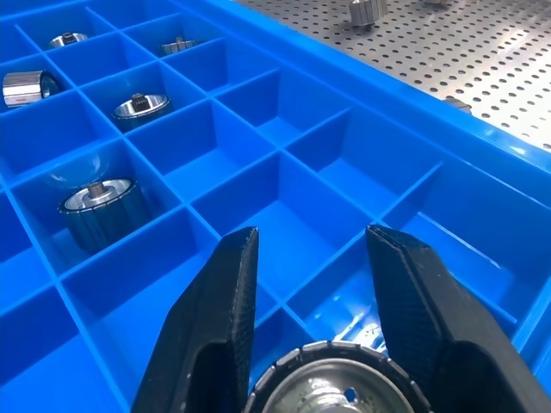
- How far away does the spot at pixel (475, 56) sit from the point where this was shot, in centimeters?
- 33.4 cm
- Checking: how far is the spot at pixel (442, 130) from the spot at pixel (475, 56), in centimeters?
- 25.9 cm
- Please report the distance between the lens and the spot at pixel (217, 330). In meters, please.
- 0.062 m
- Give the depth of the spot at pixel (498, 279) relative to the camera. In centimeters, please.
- 15.1 cm
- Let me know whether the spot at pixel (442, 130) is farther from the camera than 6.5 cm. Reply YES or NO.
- YES
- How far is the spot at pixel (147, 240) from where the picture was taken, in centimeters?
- 13.8 cm
